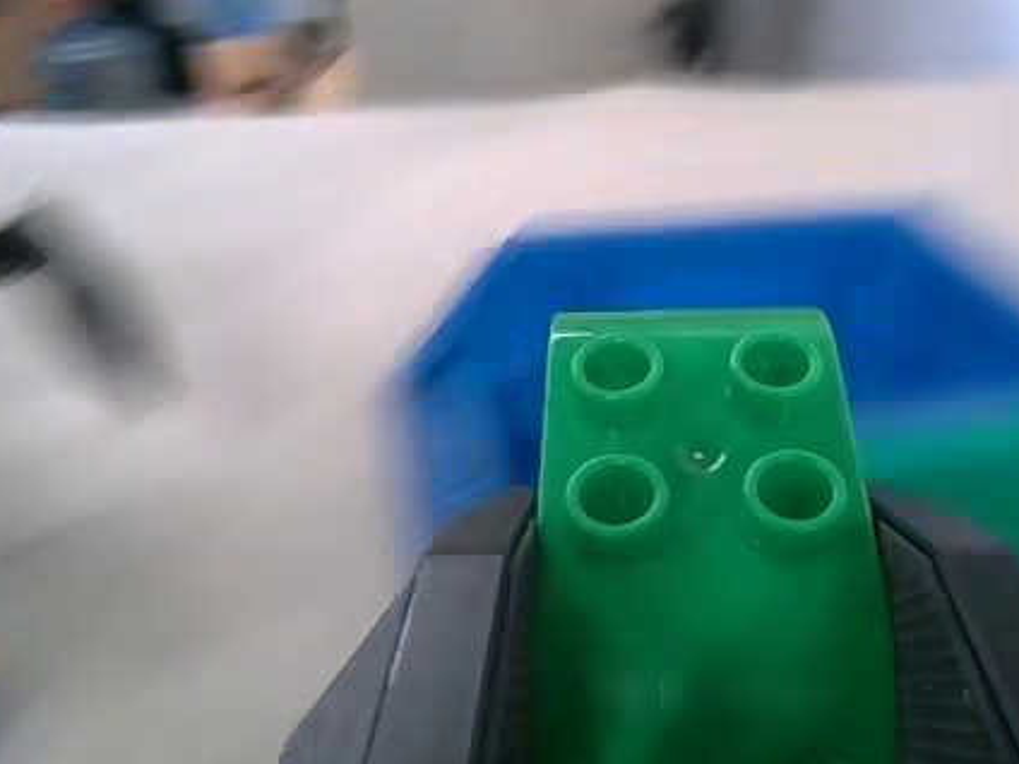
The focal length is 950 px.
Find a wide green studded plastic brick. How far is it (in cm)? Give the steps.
Location: (714, 645)
Edge pixels: (541, 581), (878, 571)
Size in pixels = √((878 - 541)² + (581 - 571)²) = 337 px
Real size ≈ 2.9 cm
Distance from the camera = focal length × real size / size in pixels = 950 × 2.9 / 337 = 8.2 cm
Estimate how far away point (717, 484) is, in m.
0.089
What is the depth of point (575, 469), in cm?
9.0
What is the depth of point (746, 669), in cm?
8.0
